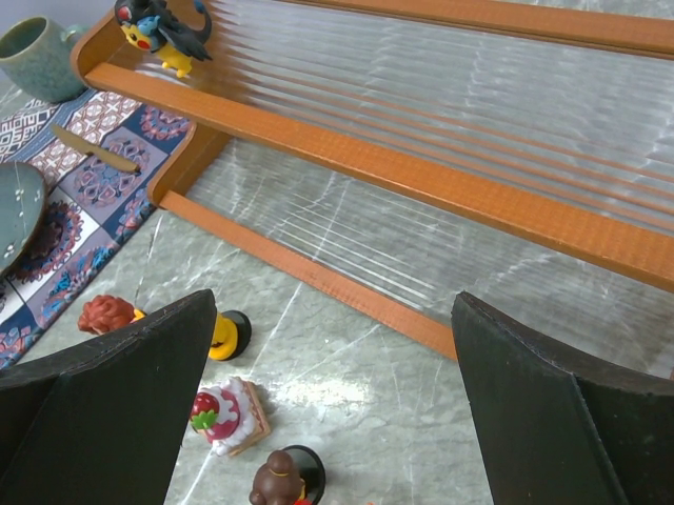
Q: Depth check: is the point at (241, 279) in front of the point at (603, 54) from the camera's point of view? Answer yes or no.
A: No.
Q: Depth estimate for the point at (255, 369), please. Answer in a sentence.
A: It's roughly 14.0 inches from the lens.
Q: The point at (231, 285) and the point at (603, 54): distance? Tell me briefly.
A: Approximately 13.4 inches.
Q: Out of the point at (298, 249) and the point at (291, 34), which is closer in? Answer in a sentence.
A: The closer one is the point at (291, 34).
Q: From where this photo was taken, how far away is the point at (231, 285)? Tell me briefly.
A: 15.8 inches.
Q: What distance is the point at (103, 80) from the camera at? Answer in a sentence.
A: It's roughly 13.0 inches from the lens.
Q: Between the point at (255, 369) and the point at (291, 34), how far is it? Tell me briefly.
A: Straight line: 10.7 inches.
